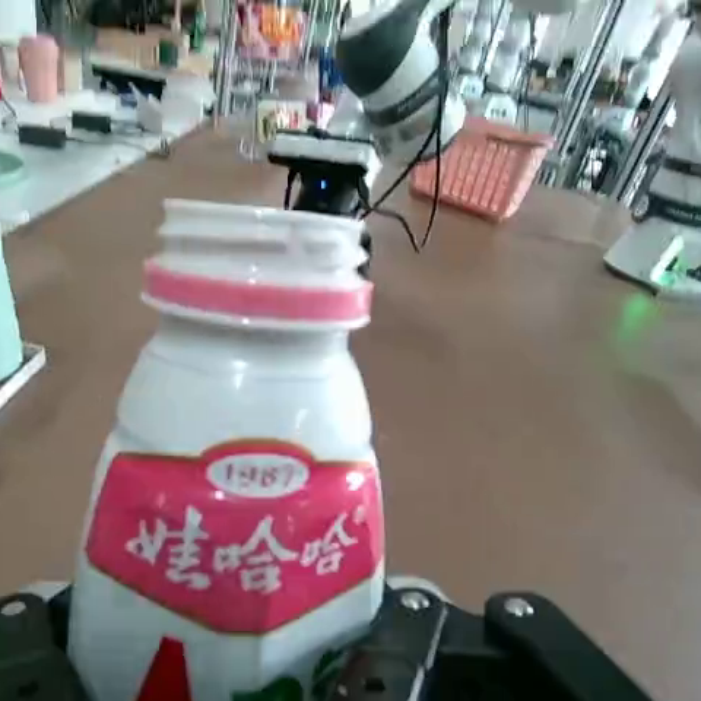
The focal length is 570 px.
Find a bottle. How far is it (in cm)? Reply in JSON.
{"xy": [228, 577], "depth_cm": 8.4}
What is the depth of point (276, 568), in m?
0.085
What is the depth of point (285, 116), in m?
1.304
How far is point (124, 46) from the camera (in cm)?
248.5
